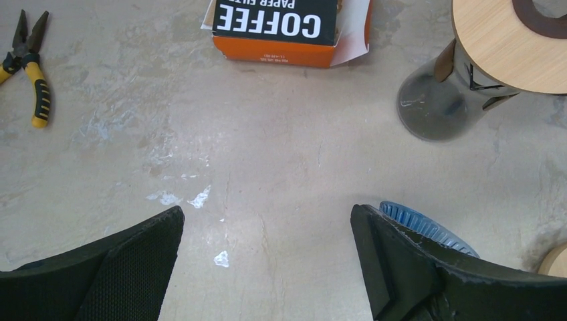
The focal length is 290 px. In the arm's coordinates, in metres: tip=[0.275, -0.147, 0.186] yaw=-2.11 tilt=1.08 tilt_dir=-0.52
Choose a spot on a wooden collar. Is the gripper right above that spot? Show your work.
Wooden collar: at (513, 40)
Spot straight below the gripper: (285, 222)
Gap right in the picture ≈ 0.143 m
Gap up in the picture ≈ 0.100 m
Picture right, in the arm's axes = (cos(yaw), sin(yaw)) = (cos(-2.11), sin(-2.11)) = (-0.513, -0.858)
Picture up, in the arm's axes = (-sin(yaw), cos(yaw)) = (0.858, -0.513)
Move = gap right × picture right + gap up × picture up = 0.143 × (-0.513, -0.858) + 0.100 × (0.858, -0.513) = (0.012, -0.174) m
New position = tip + move = (0.275, -0.147) + (0.012, -0.174) = (0.287, -0.321) m
Length of the move = √(0.012² + (-0.174)²) = 0.174 m
Lined up (within 0.02 m)? 0.174 ≥ 0.02, so no
